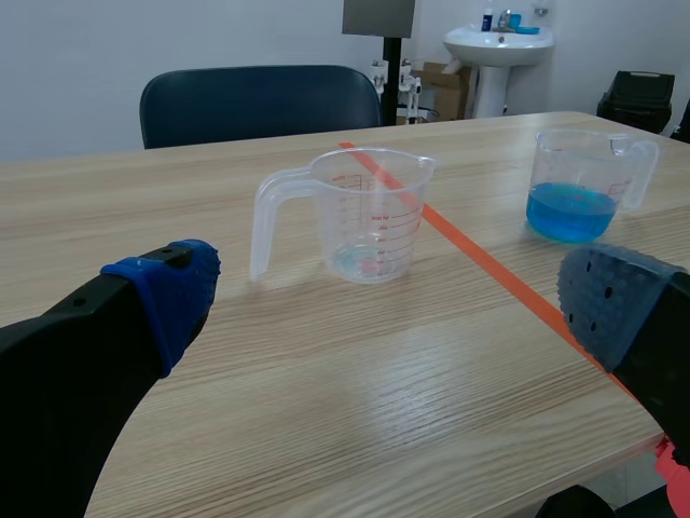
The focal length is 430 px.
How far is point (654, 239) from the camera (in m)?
0.417
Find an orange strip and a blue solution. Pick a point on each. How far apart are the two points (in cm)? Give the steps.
Orange strip: at (535, 302), depth ≈ 32.5 cm
Blue solution: at (568, 213), depth ≈ 38.4 cm
Offset across the image ≈ 9.6 cm
Depth offset = 38.4 - 32.5 = 5.9 cm
Distance = √(offset across the image² + depth offset²) = √(9.6² + 5.9²) = 11.3 cm
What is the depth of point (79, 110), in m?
1.579
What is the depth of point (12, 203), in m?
0.448
